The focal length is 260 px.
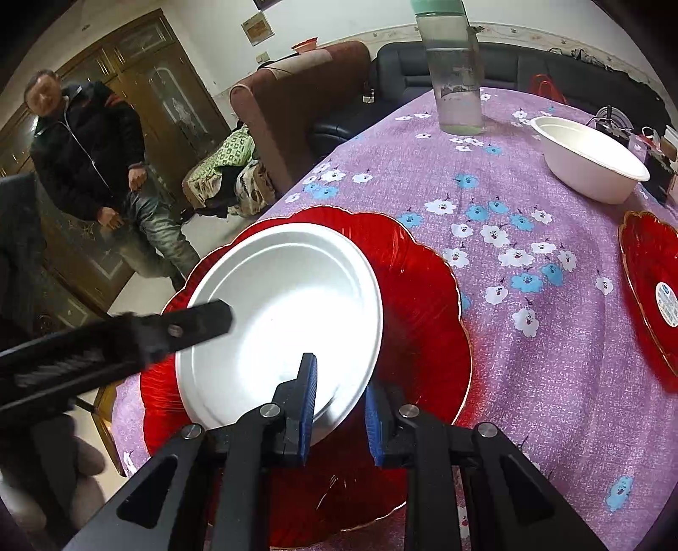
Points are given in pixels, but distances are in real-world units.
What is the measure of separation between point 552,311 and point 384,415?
0.136m

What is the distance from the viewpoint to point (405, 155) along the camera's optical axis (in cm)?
26.8

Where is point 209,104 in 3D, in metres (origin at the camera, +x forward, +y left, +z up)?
(2.185, 1.468, 2.212)

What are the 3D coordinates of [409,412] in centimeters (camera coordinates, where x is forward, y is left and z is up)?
(7.6, -2.4, -3.9)

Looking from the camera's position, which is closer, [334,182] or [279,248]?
[279,248]

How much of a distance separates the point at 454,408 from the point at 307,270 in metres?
0.113

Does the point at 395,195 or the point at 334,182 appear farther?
the point at 334,182

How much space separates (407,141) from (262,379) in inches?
12.49

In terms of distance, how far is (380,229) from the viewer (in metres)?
0.151

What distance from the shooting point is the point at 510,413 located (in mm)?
105

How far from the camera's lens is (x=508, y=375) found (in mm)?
116

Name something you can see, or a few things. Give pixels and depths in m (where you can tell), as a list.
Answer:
- large red scalloped plate (423, 305): 0.123 m
- man (85, 148)
- white bowl (279, 313): 0.169 m
- clear bottle (456, 71)

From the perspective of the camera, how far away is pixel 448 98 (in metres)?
0.242

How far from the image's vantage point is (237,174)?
1502mm

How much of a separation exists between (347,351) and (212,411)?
0.085m

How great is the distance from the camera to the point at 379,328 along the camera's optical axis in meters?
0.105

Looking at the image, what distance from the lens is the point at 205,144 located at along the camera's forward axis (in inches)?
94.51

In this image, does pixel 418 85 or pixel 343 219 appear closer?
pixel 343 219
